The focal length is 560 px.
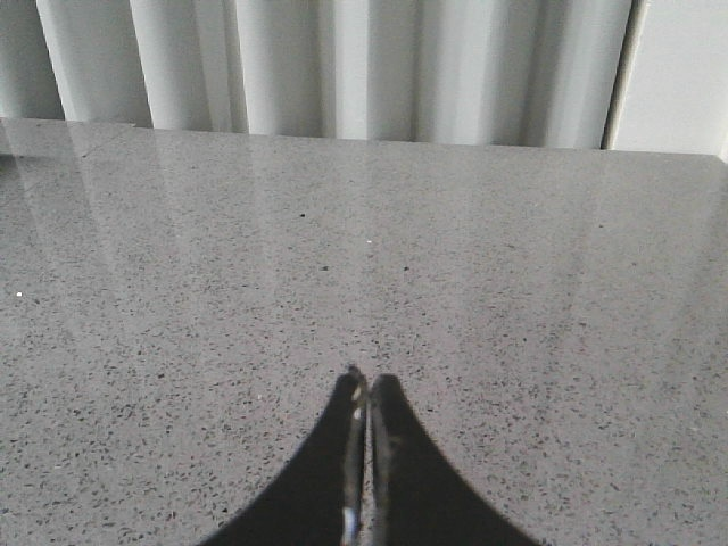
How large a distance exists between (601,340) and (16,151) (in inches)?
24.35

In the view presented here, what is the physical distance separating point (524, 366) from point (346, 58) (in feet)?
1.43

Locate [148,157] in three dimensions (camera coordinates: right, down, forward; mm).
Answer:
(-237, -111, 604)

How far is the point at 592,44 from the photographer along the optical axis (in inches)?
22.82

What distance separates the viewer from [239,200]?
51.3 centimetres

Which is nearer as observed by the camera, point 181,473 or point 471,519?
point 471,519

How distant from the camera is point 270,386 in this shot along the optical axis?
305mm

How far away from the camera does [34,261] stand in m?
0.42

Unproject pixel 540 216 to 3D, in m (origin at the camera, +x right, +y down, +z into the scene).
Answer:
(0.149, -0.038, 0.483)

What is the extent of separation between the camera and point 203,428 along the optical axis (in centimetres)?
28.1

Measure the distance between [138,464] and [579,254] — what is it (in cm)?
33.2

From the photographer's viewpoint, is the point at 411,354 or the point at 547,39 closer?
the point at 411,354

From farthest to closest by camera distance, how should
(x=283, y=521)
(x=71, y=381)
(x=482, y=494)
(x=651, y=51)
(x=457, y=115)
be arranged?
1. (x=457, y=115)
2. (x=651, y=51)
3. (x=71, y=381)
4. (x=482, y=494)
5. (x=283, y=521)

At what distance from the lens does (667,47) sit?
1.846ft

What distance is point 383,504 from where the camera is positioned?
76 millimetres

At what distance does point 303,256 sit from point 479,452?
0.21m

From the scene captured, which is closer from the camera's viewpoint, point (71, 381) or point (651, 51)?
point (71, 381)

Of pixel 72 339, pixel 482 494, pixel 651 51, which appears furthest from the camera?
pixel 651 51

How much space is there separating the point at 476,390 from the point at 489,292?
9.7 centimetres

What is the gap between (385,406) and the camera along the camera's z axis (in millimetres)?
97

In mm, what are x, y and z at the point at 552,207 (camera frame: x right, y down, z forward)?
(164, -48, 498)

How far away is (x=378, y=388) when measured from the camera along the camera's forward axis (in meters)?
0.11

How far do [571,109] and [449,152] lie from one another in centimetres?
14.2
